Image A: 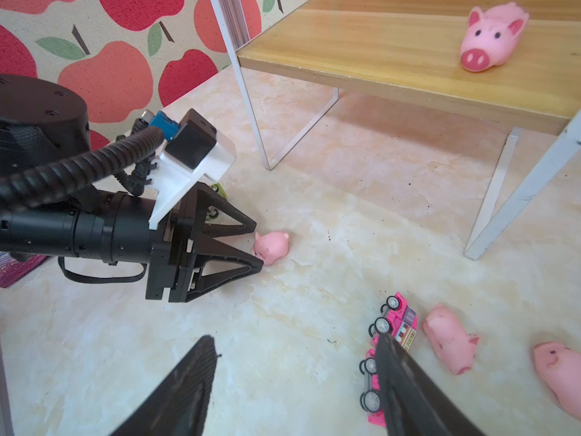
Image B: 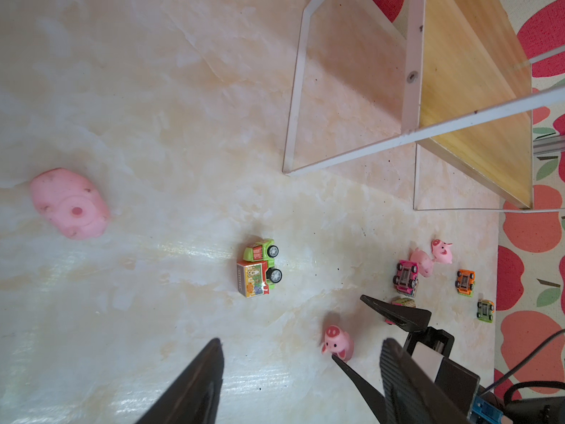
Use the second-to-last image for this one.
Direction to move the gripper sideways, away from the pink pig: left.
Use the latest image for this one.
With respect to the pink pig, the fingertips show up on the right side of the frame.
